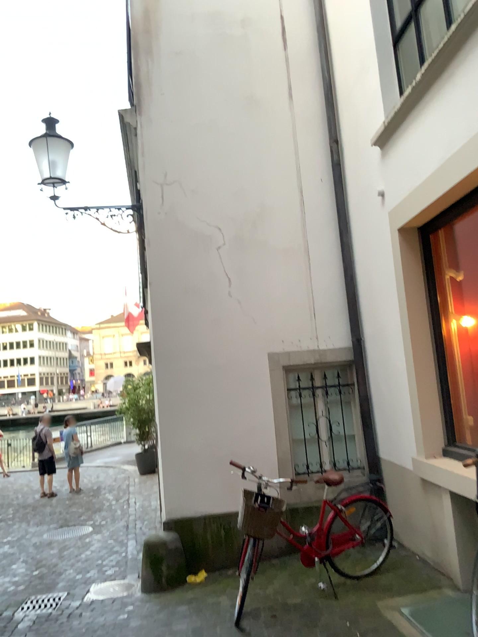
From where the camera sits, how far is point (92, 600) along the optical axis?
14.8ft

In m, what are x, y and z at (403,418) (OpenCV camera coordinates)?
(1.45, 0.93, 4.68)

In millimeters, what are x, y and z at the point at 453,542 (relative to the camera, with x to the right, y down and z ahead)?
(1564, 1679, 3873)

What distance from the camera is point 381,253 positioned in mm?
4836

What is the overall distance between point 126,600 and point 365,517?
6.91 feet

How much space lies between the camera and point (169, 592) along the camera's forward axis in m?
4.49

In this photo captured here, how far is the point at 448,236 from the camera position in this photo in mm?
4477

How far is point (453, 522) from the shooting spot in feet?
12.7

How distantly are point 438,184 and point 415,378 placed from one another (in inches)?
64.4

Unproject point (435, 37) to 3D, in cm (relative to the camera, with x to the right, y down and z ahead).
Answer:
(153, -213, 413)

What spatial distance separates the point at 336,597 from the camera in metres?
3.96

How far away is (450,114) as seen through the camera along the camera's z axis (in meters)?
3.44

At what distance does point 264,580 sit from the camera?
14.5 ft

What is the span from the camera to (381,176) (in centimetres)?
472
